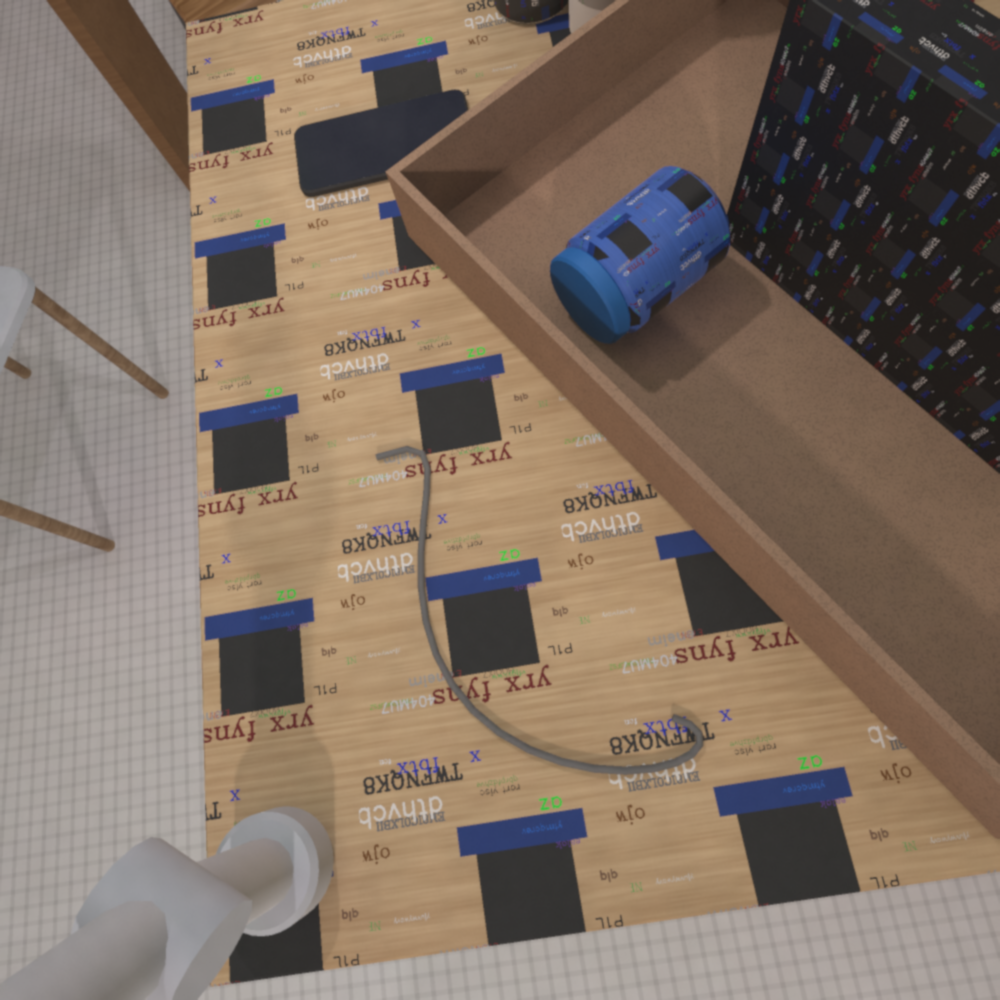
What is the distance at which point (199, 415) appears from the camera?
0.57 m

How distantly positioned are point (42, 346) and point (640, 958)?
6.281 ft

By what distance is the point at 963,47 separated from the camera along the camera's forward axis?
344mm

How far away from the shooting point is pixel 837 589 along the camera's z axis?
47.2 cm

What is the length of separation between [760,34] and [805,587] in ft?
1.67

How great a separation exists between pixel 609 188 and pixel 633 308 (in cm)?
16.1

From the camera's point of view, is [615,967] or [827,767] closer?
[827,767]

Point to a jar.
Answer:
[641, 254]

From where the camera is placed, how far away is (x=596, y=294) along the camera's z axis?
48.0 cm

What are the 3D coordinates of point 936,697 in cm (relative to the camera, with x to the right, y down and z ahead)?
(27.9, 12.6, 44.6)

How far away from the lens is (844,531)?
48.3 centimetres

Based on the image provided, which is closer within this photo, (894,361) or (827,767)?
(827,767)

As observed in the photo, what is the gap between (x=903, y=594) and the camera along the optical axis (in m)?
0.47

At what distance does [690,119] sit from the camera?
0.60m

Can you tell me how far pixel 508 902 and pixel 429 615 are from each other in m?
0.19

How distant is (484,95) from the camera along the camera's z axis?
634 millimetres

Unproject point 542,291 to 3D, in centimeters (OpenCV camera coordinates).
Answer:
(3.4, -16.9, 56.4)

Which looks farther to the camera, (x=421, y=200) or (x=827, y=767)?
(x=421, y=200)
